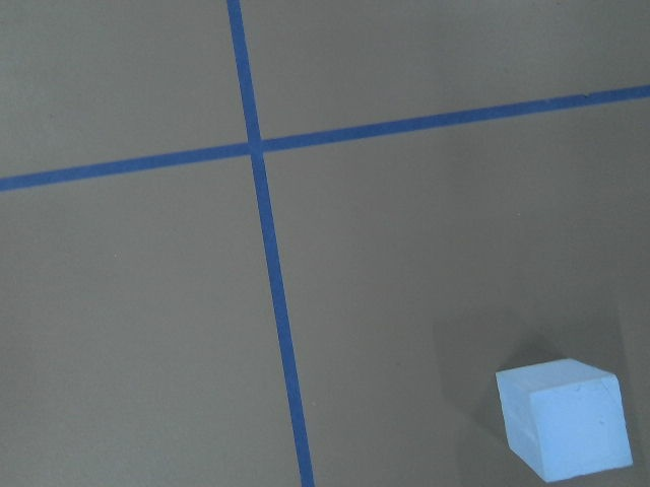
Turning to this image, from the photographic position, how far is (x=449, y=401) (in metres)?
0.371

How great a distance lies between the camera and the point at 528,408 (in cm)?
31.9

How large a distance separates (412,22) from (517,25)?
0.085 meters

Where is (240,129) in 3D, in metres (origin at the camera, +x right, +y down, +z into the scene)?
(-0.066, -0.091, 0.369)

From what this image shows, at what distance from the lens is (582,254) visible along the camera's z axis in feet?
1.238

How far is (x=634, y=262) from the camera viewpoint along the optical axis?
1.242 feet

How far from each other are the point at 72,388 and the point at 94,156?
17.9 cm

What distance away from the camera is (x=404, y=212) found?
37.3cm

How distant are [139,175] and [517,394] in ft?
1.065

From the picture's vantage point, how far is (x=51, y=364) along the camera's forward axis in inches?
14.24

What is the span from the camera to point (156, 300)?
36.5 cm

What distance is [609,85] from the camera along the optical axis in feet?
1.246

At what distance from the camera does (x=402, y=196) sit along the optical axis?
373 millimetres

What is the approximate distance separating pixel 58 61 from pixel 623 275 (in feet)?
1.565

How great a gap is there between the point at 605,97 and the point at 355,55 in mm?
205

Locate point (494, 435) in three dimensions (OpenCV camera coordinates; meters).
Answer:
(0.134, 0.151, 0.372)

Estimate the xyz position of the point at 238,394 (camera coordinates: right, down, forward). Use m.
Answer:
(-0.067, 0.116, 0.366)

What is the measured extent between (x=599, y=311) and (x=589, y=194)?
0.095m
